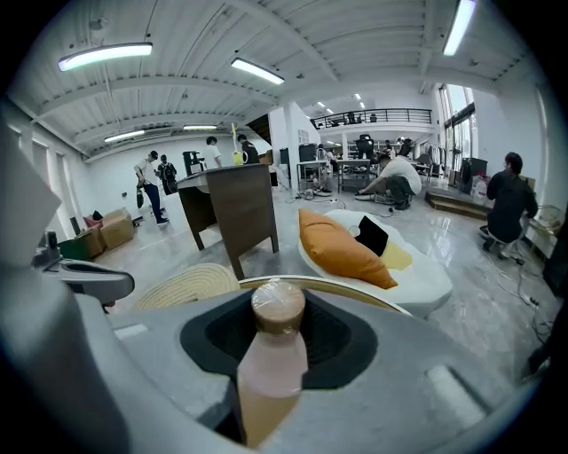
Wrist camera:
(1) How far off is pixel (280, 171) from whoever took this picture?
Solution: The camera is 369.6 cm from pixel (280, 171).
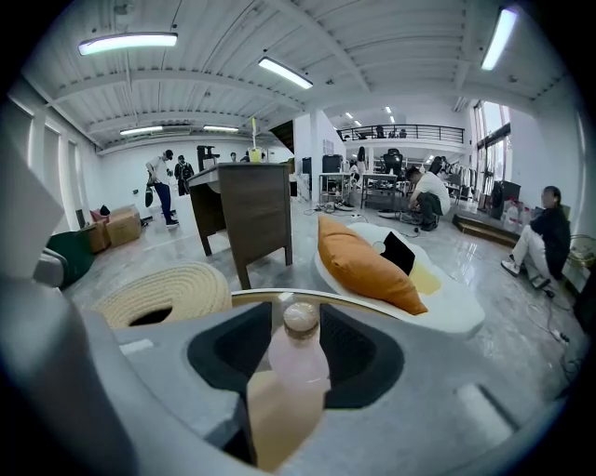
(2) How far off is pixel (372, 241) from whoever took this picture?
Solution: The camera is 83.4 cm from pixel (372, 241).
